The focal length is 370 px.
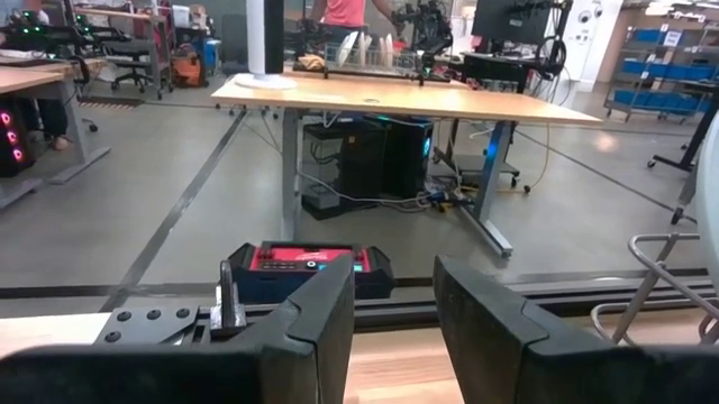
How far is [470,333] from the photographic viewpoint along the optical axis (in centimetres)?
8.0

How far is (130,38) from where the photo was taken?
15.037 feet

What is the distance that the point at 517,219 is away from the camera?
2473 mm

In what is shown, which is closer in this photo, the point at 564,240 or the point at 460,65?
the point at 564,240

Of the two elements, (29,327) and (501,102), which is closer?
(29,327)

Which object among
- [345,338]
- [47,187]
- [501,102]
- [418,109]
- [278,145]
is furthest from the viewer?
[278,145]

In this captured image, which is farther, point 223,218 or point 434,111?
point 223,218

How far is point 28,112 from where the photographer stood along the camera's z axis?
102.09 inches

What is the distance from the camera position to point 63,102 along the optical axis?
2.482m

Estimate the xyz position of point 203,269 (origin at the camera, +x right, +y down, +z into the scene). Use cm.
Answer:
(-75.2, 30.2, 171.8)

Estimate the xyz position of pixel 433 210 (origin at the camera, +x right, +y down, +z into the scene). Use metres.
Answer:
(0.479, 0.028, 2.484)

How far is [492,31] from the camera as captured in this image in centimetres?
258.9

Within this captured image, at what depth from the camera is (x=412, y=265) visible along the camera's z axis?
189.7cm

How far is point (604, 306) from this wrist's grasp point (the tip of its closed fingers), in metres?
0.330

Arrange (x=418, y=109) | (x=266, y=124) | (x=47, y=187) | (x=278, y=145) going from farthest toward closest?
(x=266, y=124) → (x=278, y=145) → (x=47, y=187) → (x=418, y=109)

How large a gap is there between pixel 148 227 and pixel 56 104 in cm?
147.0

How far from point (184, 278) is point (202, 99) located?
4.019 m

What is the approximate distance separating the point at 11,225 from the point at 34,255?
409 millimetres

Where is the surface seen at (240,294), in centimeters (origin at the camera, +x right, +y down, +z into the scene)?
(-37.2, 27.0, 110.9)

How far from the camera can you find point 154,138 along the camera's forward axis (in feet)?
11.101

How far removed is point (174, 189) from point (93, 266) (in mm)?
888

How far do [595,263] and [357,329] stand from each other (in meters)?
2.226

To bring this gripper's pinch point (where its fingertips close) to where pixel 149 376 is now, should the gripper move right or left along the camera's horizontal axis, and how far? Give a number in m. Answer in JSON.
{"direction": "left", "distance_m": 0.032}

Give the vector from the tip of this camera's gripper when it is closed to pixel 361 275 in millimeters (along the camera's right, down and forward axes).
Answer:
(-15, 201, 1048)

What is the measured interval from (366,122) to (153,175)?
64.79 inches

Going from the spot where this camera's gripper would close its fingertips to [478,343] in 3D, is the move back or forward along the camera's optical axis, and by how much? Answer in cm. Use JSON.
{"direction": "back", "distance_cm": 3.3}

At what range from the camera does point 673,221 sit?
2605mm
